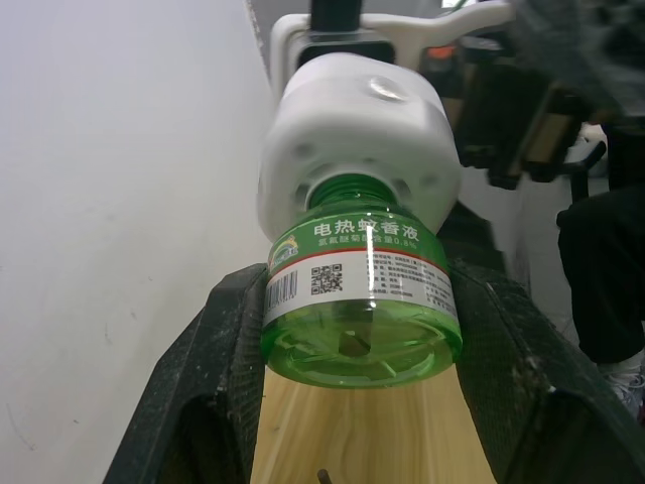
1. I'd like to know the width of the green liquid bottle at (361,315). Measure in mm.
Close to 36 mm.
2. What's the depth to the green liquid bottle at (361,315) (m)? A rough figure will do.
About 0.07 m.
